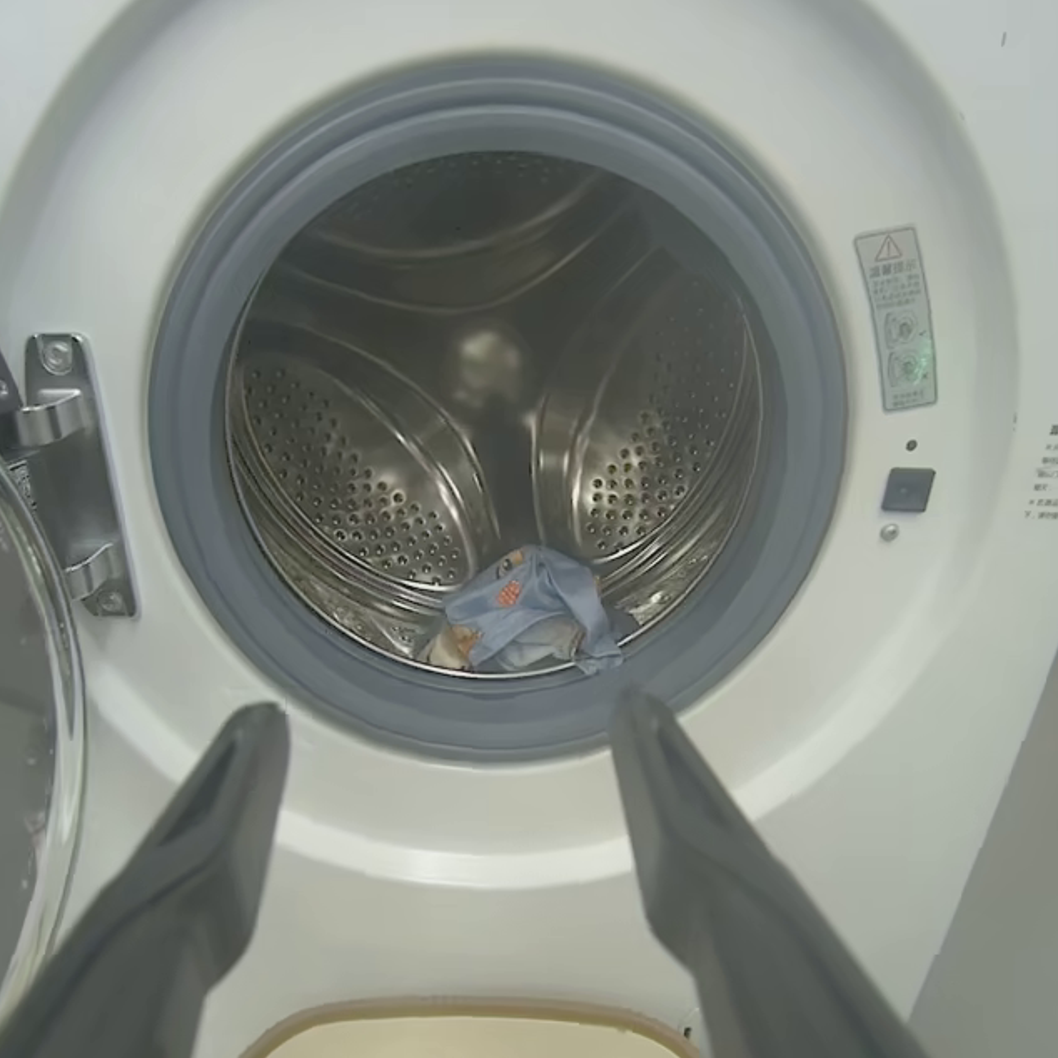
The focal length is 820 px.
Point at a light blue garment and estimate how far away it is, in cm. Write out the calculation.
Location: (519, 613)
Edges: (443, 607), (605, 610)
Apparent size = √((605 - 443)² + (610 - 607)²) = 162 px
Physical size ≈ 10.8 cm
Depth = focal length · physical size / apparent size = 820 · 10.8 / 162 = 54.7 cm
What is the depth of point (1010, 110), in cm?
32.6
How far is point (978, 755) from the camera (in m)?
0.457
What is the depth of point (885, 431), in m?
0.402
